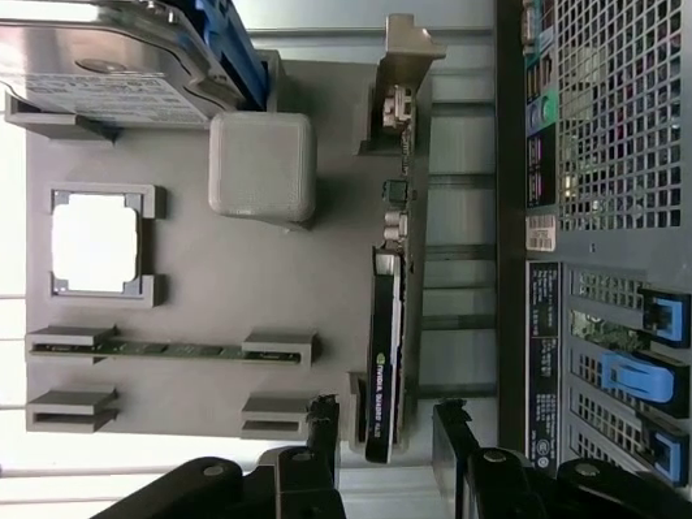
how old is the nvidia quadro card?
Can't tell the card's age from a photo.
The gpu seen at (386, 342) is how far from the camera (cm)? Format: JSON
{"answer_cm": 20.9}
Which of the point at (236, 480) and the point at (432, 74) is at the greater distance from the camera? Format: JSON
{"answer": "point at (432, 74)"}
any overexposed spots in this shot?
Yes, the square in the small frame on the left and the background along the left edge are blown out to white.
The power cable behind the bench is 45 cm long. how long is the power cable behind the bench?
45 cm
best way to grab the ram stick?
By its edges, avoid the contacts
